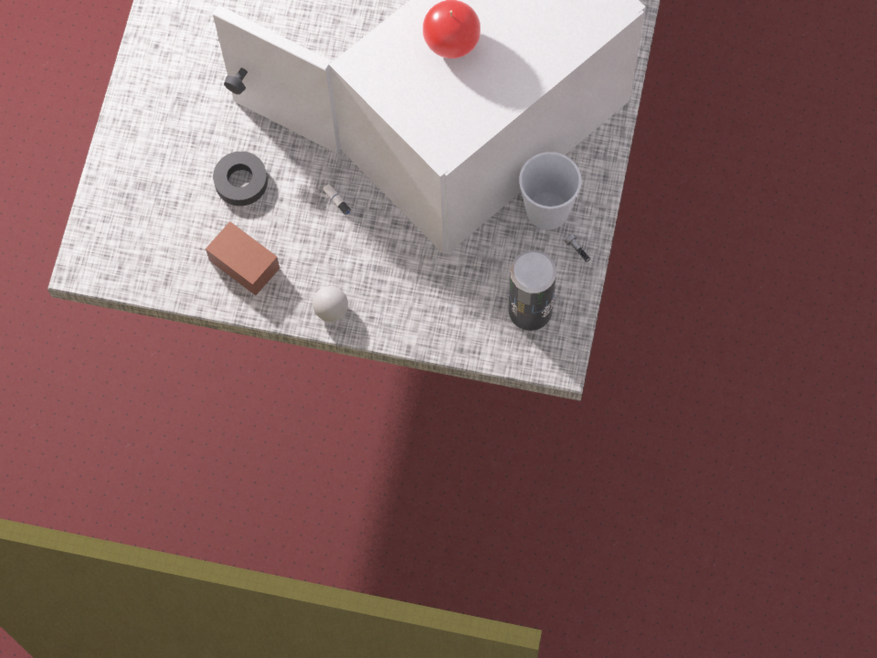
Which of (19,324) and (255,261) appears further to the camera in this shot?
(19,324)

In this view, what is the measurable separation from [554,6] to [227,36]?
38.5 cm

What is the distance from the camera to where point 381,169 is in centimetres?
244.9

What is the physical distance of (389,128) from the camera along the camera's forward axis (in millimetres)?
2302

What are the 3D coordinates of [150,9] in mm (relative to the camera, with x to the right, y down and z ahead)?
(-371, -411, 2609)

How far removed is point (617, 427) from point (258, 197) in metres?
0.838

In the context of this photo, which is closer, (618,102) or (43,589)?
(43,589)

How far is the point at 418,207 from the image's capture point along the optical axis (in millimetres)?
2431

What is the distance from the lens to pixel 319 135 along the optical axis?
2.509 metres

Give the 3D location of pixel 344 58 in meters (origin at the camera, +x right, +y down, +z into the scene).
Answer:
(-0.108, -0.311, 2.325)

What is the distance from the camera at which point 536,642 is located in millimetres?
2019

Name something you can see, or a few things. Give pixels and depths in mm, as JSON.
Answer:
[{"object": "bolt", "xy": [576, 247], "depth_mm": 2473}]

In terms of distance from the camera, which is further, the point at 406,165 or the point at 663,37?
the point at 663,37

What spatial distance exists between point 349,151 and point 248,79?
0.505 ft

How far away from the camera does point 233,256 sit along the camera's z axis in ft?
8.027

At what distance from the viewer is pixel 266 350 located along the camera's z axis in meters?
3.158

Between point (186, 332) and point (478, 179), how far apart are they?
93.9 cm

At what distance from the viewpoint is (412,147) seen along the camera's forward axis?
2.284 metres
